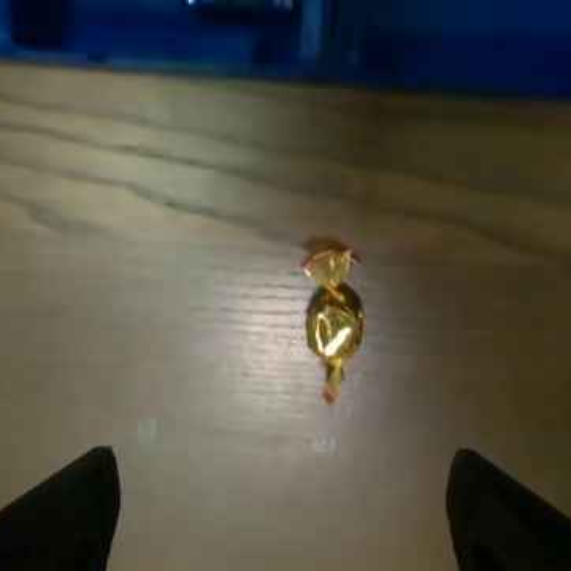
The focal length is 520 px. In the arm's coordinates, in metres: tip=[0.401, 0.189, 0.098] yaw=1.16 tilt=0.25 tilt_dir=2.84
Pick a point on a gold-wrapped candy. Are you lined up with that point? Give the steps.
Gold-wrapped candy: pixel (333, 322)
Going straight down, the gripper lands at: (300, 300)
Error right in the picture ≈ 0.013 m
Error up in the picture ≈ -0.005 m
Picture right, in the arm's axes = (cos(yaw), sin(yaw)) = (cos(1.16), sin(1.16)) = (0.399, 0.917)
Picture up, in the arm's axes = (-sin(yaw), cos(yaw)) = (-0.917, 0.399)
Move = error right × picture right + error up × picture up = 0.013 × (0.399, 0.917) + (-0.005) × (-0.917, 0.399) = (0.010, 0.010) m
Target = tip + move = (0.401, 0.189) + (0.010, 0.010) = (0.411, 0.199) m
Distance to move = √(0.010² + 0.010²) = 0.014 m
Lined up (within 0.02 m)? 0.014 < 0.02, so yes
